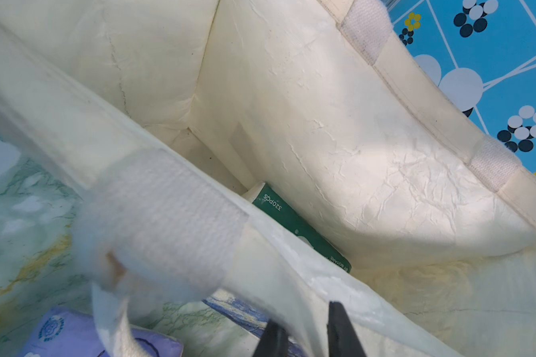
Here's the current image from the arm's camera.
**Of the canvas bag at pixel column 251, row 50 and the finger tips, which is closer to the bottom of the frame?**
the finger tips

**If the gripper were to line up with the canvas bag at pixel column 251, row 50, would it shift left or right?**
left

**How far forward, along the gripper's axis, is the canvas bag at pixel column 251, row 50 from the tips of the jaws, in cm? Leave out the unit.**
15.0

